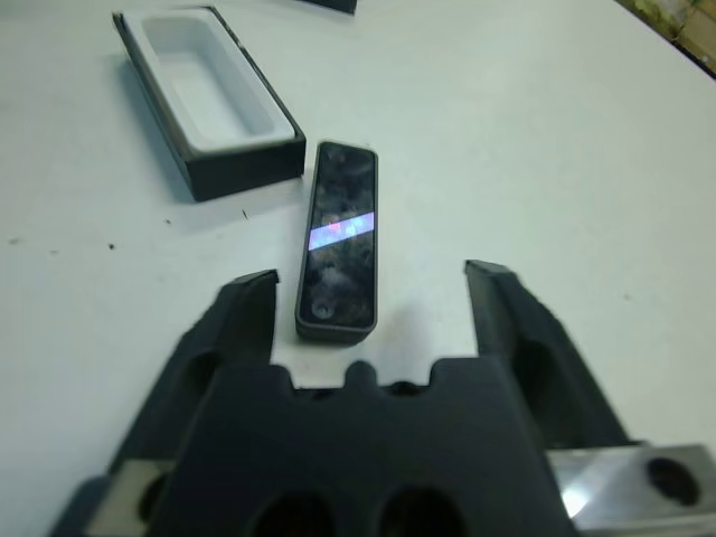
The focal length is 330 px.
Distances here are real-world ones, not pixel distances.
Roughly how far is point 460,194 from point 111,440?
17.3cm

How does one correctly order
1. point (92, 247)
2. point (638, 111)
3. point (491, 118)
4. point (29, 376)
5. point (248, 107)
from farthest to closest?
point (638, 111) > point (491, 118) > point (248, 107) > point (92, 247) > point (29, 376)

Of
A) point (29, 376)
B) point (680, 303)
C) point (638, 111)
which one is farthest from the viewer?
point (638, 111)

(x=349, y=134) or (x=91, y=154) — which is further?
(x=349, y=134)

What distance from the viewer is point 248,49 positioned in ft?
0.63

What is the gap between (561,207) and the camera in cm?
19.0

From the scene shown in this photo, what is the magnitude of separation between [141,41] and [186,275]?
0.11 m

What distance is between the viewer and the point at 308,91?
0.19 meters

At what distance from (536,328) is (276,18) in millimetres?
252

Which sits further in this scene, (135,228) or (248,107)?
(248,107)

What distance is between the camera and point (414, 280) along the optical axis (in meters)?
0.14

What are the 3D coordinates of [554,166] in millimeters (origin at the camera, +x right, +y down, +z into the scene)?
(115, -76, 207)

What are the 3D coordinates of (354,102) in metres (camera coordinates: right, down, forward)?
(-0.009, -0.106, 0.191)

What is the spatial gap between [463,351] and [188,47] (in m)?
0.20

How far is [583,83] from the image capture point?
273mm

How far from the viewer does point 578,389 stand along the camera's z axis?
64mm

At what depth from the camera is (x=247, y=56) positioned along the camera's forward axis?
0.509 feet

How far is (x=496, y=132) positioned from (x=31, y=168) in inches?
9.21

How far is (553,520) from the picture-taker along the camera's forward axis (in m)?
0.04

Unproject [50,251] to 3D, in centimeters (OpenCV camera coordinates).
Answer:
(-11.1, -1.3, 11.3)

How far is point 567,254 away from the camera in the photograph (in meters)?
0.17

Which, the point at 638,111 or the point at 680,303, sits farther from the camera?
the point at 638,111

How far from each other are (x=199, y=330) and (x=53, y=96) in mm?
155
